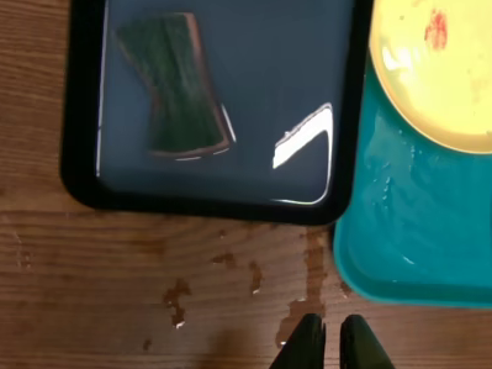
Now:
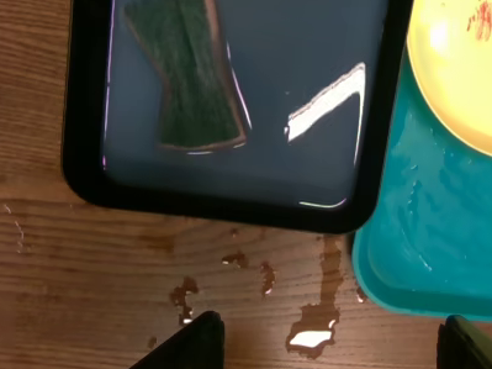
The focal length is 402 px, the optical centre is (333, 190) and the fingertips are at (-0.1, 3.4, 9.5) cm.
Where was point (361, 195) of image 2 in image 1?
[338, 189]
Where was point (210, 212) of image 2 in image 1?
[198, 211]
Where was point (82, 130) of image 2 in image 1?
[78, 141]
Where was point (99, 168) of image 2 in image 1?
[94, 175]
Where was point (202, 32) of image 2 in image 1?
[186, 49]
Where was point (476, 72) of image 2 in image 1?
[436, 76]
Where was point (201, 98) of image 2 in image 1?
[187, 107]
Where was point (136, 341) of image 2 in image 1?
[131, 343]
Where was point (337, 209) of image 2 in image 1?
[317, 204]
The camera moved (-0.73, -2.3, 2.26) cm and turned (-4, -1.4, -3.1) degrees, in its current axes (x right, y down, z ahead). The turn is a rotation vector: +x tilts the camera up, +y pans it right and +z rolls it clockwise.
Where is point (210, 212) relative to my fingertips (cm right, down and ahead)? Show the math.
Same point in image 1: (198, 211)
Lens distortion: small
With the camera's turn undone = (198, 211) rotated by (4, 1.4, 3.1) degrees = (209, 176)
Parallax in y = 176 − 212 = -36 px
Pixels from centre = 176 − 190 = -14 px
Depth = (focal length × move down − pixels from centre × move ahead) ÷ parallax = (402 × (-2.3) − (-14) × 2.26) ÷ (-36) = (-924.6 − (-31.64)) ÷ (-36) = -892.96 ÷ (-36) = 24.8 cm
Right of the camera = (x − centre x) × depth ÷ focal length = (210 − 333) × 24.8 ÷ 402 = -7.6 cm
Down from the camera = (y − centre y) × depth ÷ focal length = (212 − 190) × 24.8 ÷ 402 = 1.4 cm
From the fingertips = (right, down, depth) − fingertips = (-7.6, 1.4, 24.8) − (-0.1, 3.4, 9.5) = (-7.5, -2.0, 15.3) cm
Between the fingers? no
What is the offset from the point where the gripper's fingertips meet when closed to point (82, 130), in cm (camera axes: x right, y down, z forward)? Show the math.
Same point in image 1: (78, 141)
Lens distortion: small
With the camera's turn undone = (78, 141) rotated by (4, 1.4, 3.1) degrees = (92, 100)
Parallax in y = 100 − 130 = -30 px
Pixels from centre = 100 − 190 = -90 px
Depth = (focal length × move down − pixels from centre × move ahead) ÷ parallax = (402 × (-2.3) − (-90) × 2.26) ÷ (-30) = (-924.6 − (-203.4)) ÷ (-30) = -721.2 ÷ (-30) = 24.0 cm
Right of the camera ≈ -15.1 cm
Down from the camera ≈ -3.7 cm
From the fingertips = (right, down, depth) − fingertips = (-15.1, -3.7, 24.0) − (-0.1, 3.4, 9.5) = (-15.0, -7.1, 14.5) cm
Between the fingers? no
